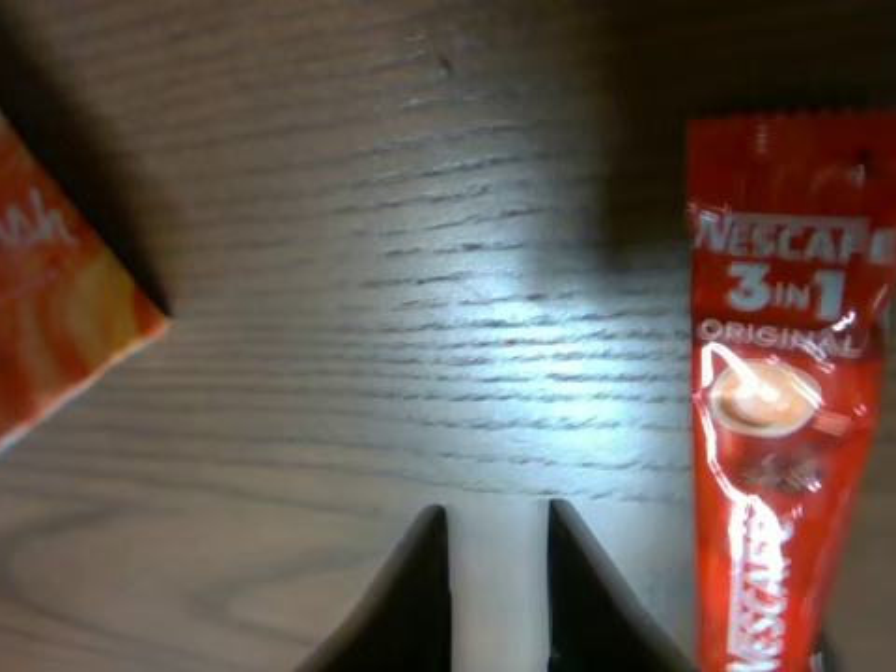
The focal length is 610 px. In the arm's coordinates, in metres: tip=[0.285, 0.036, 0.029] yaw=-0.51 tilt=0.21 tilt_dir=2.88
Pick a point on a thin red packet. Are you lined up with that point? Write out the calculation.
Thin red packet: pixel (805, 183)
Where the gripper would land: (528, 402)
Gap right in the picture: about 0.039 m
Gap up in the picture: about 0.055 m
Picture right, in the arm's axes = (cos(yaw), sin(yaw)) = (cos(-0.51), sin(-0.51)) = (0.873, -0.488)
Picture up, in the arm's axes = (-sin(yaw), cos(yaw)) = (0.488, 0.873)
Move = gap right * picture right + gap up * picture up = 0.039 * (0.873, -0.488) + 0.055 * (0.488, 0.873) = (0.061, 0.029) m
Target = tip + move = (0.285, 0.036) + (0.061, 0.029) = (0.346, 0.065) m
Length of the move = sqrt(0.061^2 + 0.029^2) = 0.068 m
Lined up (within 0.02 m)? 0.068 >= 0.02, so no
